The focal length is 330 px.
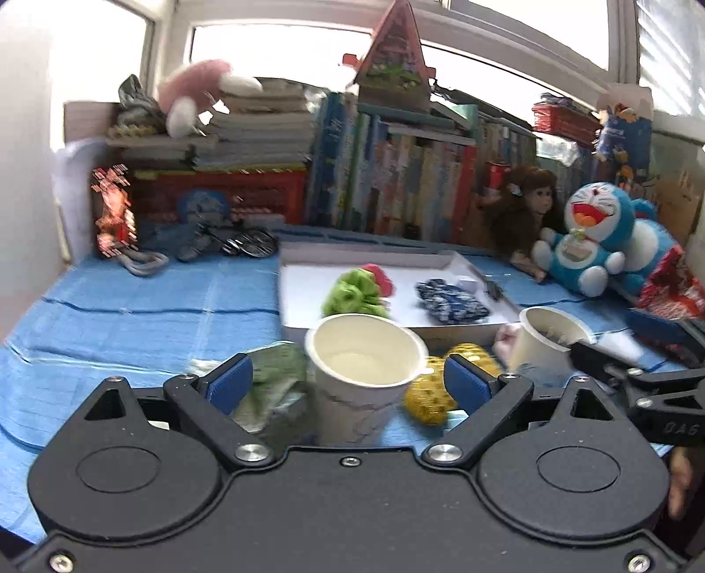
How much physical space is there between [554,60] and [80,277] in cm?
124.8

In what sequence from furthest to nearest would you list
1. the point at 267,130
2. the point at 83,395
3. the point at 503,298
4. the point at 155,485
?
the point at 267,130 → the point at 503,298 → the point at 83,395 → the point at 155,485

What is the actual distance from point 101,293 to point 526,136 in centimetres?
93.9

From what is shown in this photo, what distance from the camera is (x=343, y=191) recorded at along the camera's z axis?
629 mm

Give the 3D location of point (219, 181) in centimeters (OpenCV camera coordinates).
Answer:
(-23.6, -17.4, 54.3)

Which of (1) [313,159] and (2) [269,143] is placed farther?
(1) [313,159]

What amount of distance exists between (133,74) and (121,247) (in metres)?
0.373

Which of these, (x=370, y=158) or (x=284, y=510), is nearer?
(x=284, y=510)

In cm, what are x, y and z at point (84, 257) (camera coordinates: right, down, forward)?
(-44.5, -3.5, 41.9)

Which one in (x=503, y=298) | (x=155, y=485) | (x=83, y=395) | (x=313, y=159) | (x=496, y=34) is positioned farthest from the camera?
(x=496, y=34)

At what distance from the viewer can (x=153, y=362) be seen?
0.271 meters

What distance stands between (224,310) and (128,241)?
28.0 cm

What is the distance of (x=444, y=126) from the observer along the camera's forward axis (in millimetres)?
627

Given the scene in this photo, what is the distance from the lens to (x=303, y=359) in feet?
0.624

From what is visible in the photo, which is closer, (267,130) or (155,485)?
(155,485)

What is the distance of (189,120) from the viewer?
454 mm

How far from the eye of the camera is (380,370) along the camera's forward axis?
0.231 meters

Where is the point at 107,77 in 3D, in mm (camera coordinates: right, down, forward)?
(-474, -392, 418)

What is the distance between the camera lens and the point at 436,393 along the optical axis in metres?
0.250

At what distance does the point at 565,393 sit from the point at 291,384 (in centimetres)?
14.5

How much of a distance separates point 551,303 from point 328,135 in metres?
0.503

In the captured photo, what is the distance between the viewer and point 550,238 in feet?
1.997

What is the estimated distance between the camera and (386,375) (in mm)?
228
